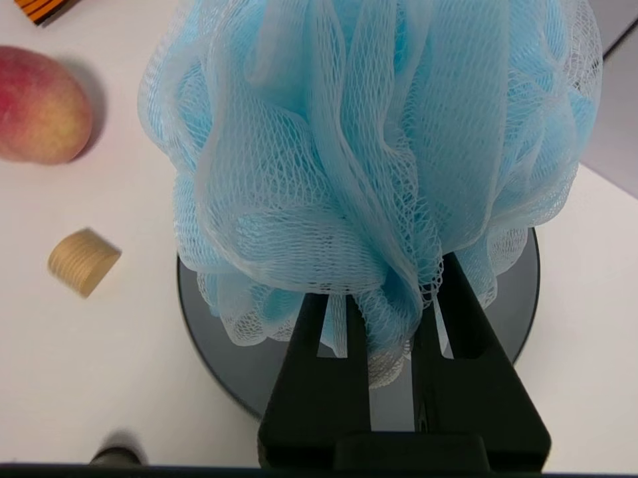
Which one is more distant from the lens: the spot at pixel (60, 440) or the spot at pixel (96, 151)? the spot at pixel (96, 151)
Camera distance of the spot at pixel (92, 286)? 11.7 inches
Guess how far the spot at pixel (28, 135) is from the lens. 10.5 inches
